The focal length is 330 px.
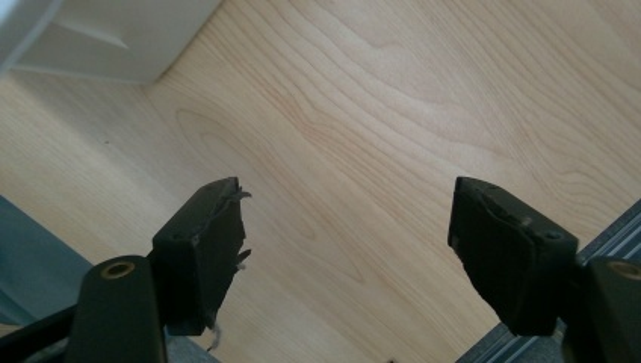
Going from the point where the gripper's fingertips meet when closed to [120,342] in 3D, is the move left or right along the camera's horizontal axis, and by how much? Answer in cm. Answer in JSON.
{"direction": "left", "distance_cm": 3.9}

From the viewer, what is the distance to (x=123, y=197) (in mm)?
225

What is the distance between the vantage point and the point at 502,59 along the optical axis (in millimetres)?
210

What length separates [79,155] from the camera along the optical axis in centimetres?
21.8

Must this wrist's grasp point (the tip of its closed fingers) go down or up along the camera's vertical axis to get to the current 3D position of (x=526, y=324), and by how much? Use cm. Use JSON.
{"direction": "down", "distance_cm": 2.4}

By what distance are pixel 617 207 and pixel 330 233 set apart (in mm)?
205

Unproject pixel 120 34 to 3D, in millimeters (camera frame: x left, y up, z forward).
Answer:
(83, 61, 136)

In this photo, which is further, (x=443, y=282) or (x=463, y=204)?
(x=443, y=282)

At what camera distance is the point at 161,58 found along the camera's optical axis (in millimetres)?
185

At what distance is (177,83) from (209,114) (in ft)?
0.089

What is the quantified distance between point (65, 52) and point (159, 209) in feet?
0.427

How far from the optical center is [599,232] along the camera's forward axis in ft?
0.772

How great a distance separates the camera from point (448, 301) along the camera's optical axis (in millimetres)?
244

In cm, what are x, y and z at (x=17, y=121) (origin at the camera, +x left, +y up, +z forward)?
(19.8, 3.9, 21.3)

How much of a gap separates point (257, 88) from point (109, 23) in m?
0.095

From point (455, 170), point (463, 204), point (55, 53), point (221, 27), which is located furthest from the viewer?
point (455, 170)

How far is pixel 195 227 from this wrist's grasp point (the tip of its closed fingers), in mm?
54

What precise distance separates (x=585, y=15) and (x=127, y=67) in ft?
0.888

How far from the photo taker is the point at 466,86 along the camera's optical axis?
21.3cm

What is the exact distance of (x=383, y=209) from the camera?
22.9cm

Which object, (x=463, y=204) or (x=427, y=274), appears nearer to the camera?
(x=463, y=204)

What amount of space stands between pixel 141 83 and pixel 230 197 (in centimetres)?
14.1

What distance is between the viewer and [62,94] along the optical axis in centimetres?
21.0

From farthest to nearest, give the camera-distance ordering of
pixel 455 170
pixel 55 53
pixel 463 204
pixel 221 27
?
pixel 455 170 → pixel 221 27 → pixel 55 53 → pixel 463 204

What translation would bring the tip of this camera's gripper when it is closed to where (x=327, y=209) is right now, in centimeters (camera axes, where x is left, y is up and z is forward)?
(0.4, -1.3, 11.6)

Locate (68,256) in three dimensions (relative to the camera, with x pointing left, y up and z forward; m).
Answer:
(0.222, -0.067, 0.289)

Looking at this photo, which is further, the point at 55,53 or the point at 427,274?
the point at 427,274
